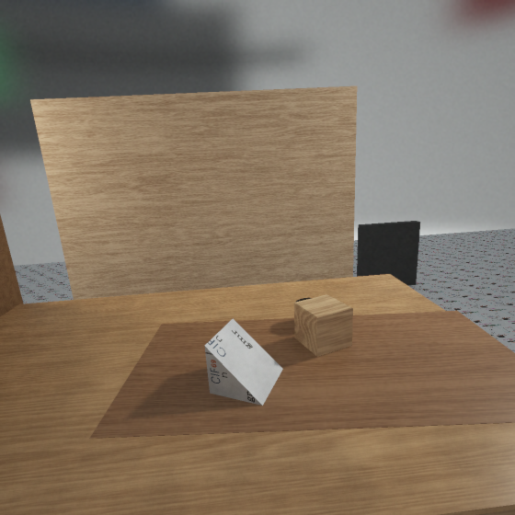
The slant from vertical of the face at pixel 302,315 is 0°.
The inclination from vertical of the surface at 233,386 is 0°.
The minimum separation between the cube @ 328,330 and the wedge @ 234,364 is 5.1 centimetres.
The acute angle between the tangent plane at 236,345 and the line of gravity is 47°.
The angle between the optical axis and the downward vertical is 75°.
